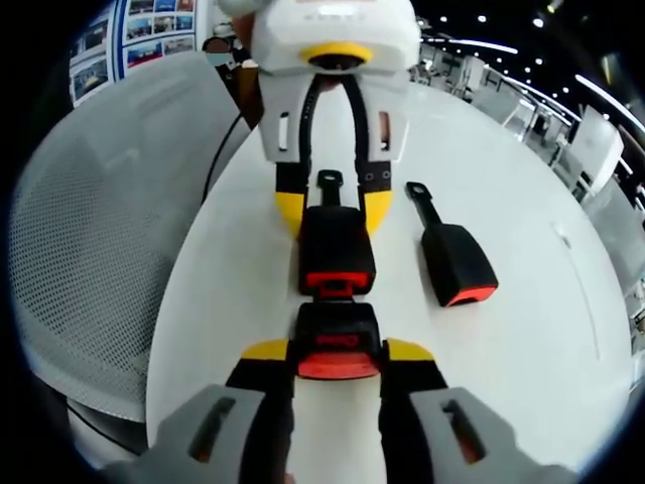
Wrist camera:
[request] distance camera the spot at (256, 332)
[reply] 13 cm
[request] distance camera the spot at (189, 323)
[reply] 13 cm
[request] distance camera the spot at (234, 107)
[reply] 29 cm
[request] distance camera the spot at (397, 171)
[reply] 26 cm
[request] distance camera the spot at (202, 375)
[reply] 11 cm
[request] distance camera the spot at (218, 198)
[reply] 21 cm
